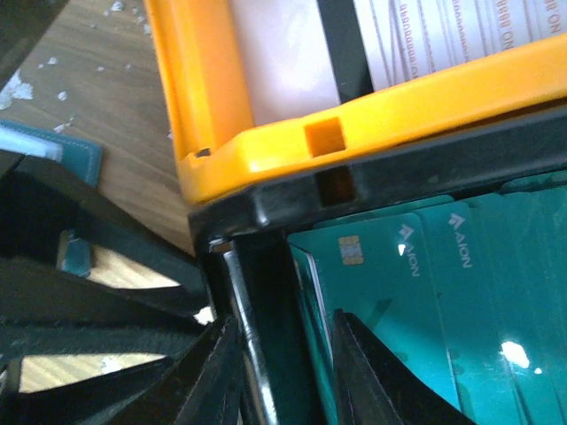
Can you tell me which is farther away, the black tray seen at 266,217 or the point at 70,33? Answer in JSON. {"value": "point at 70,33"}
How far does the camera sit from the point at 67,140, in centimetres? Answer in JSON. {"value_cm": 17}
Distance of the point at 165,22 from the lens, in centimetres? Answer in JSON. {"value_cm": 12}
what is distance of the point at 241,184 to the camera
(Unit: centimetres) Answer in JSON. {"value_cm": 8}
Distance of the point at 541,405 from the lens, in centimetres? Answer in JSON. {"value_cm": 11}
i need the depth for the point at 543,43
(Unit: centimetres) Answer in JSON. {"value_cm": 6}
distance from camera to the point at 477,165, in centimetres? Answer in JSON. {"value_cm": 6}
